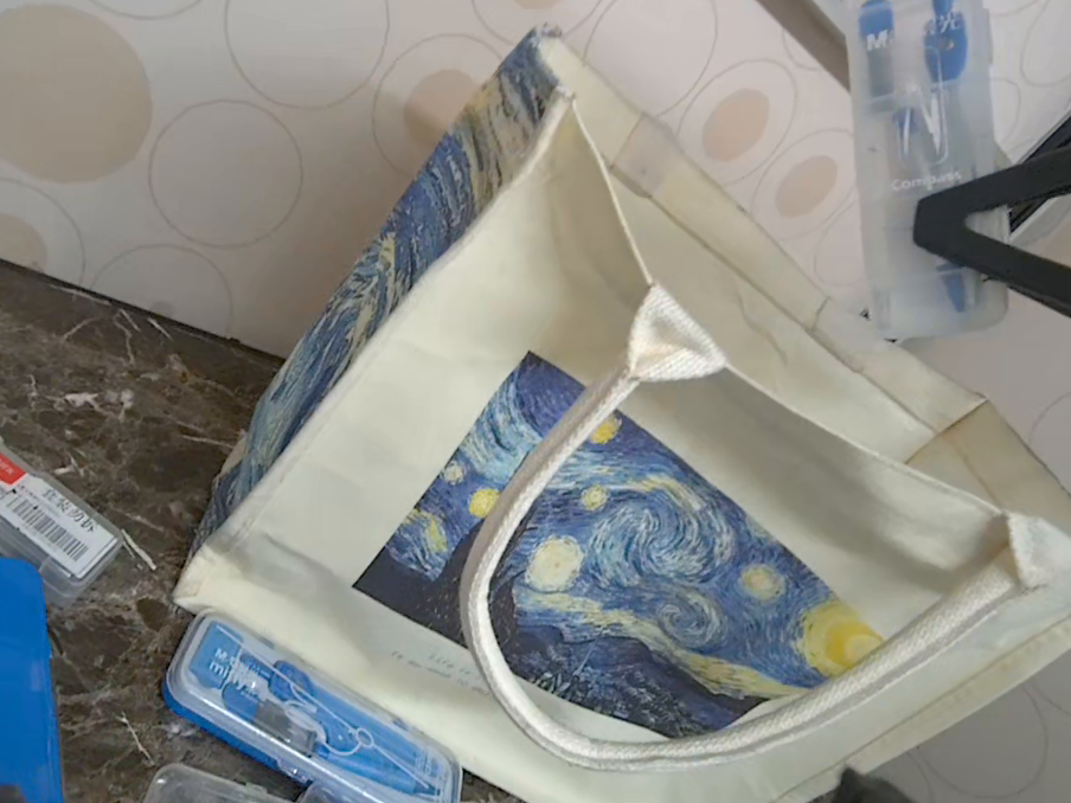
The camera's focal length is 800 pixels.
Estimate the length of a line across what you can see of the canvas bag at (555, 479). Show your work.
Actual size ≈ 36.7 cm
Edges: (336, 294), (888, 761)
Size in pixels = √((888 - 336)² + (761 - 294)²) = 723 px
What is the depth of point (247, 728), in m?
0.362
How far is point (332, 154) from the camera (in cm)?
56.1
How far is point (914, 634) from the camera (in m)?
0.315
